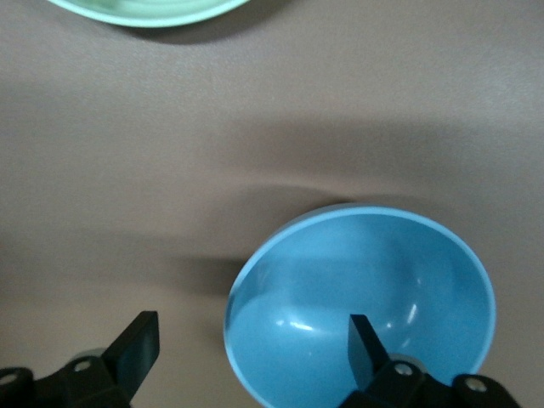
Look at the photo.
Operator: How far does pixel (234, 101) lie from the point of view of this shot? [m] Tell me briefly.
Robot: The depth of pixel (234, 101) is 0.184m.
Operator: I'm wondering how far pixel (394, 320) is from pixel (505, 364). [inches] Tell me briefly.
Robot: Pixel (505, 364) and pixel (394, 320) sit about 3.8in from each other.
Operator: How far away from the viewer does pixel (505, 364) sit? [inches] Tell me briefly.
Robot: The distance from the camera to pixel (505, 364) is 9.2in.
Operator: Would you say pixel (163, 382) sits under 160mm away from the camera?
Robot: No.
